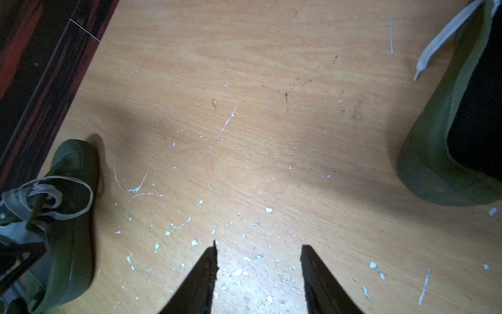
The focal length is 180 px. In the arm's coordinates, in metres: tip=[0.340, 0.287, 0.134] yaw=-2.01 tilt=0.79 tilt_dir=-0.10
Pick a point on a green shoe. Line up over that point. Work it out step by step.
Green shoe: pixel (448, 159)
Spot straight below the gripper: (287, 230)
Offset right in the image ≈ 0.132 m
Offset up in the image ≈ 0.057 m
Image right, in the arm's axes = (cos(yaw), sin(yaw)) = (cos(-2.01), sin(-2.01)) = (-0.425, -0.905)
Image up, in the arm's axes = (-sin(yaw), cos(yaw)) = (0.905, -0.425)
Move = offset right * image right + offset up * image up = 0.132 * (-0.425, -0.905) + 0.057 * (0.905, -0.425) = (-0.005, -0.144) m
Target = tip + move = (0.340, 0.287) + (-0.005, -0.144) = (0.335, 0.143) m
Length of the move = sqrt((-0.005)^2 + (-0.144)^2) = 0.144 m
Lined up to begin with (within 0.02 m)? 0.144 >= 0.02, so no
